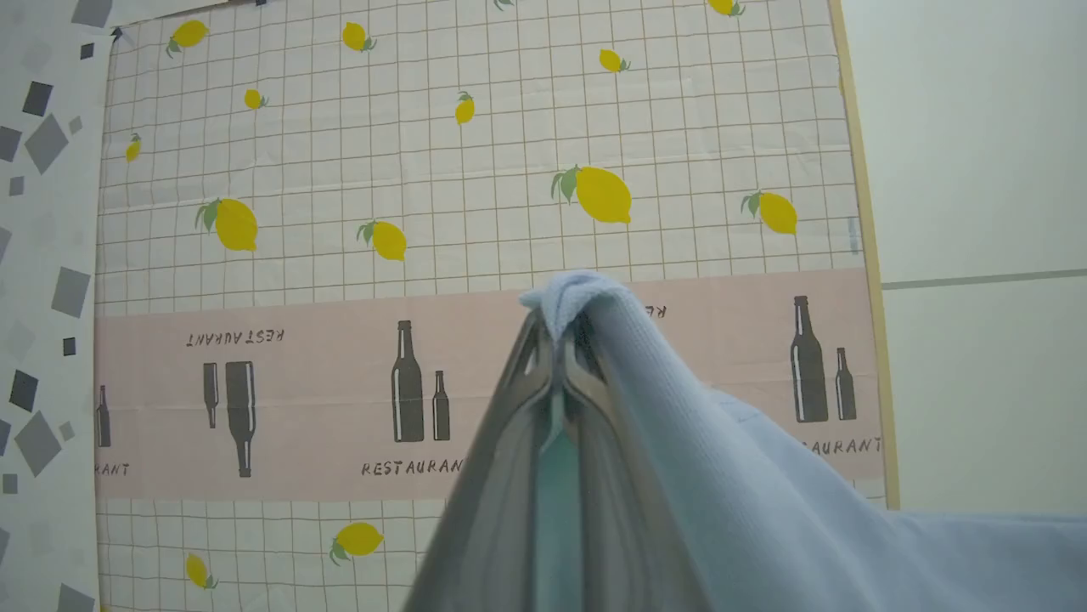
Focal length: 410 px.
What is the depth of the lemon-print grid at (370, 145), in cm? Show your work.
Real size: about 123.2 cm
Endpoints: (103, 163), (843, 115)
Size in pixels = sqrt((843 - 103)^2 + (163 - 115)^2) = 742 px
Distance from the camera = focal length * real size / size in pixels = 410 * 123.2 / 742 = 68.1 cm
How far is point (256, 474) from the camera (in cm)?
62.6
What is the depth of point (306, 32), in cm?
68.3
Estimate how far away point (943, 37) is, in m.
0.77
